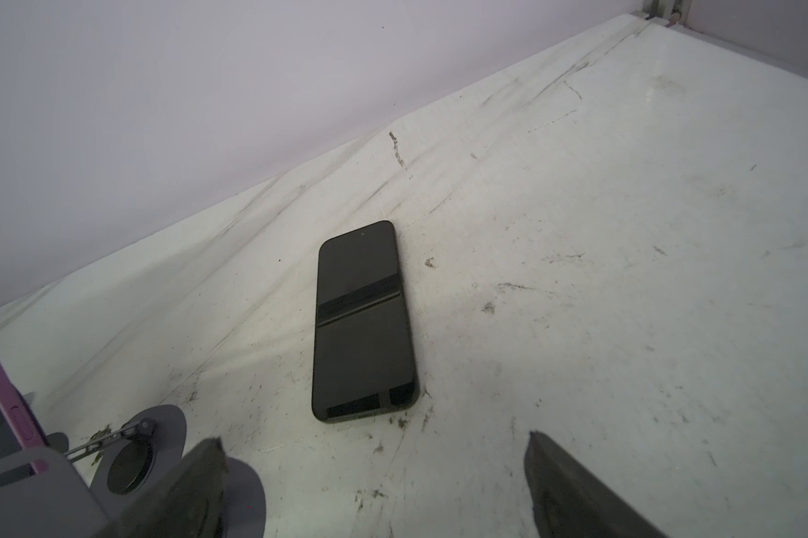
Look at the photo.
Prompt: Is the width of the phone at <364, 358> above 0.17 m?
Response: no

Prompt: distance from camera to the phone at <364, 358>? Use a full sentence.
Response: The phone at <364, 358> has a depth from the camera of 0.210 m.

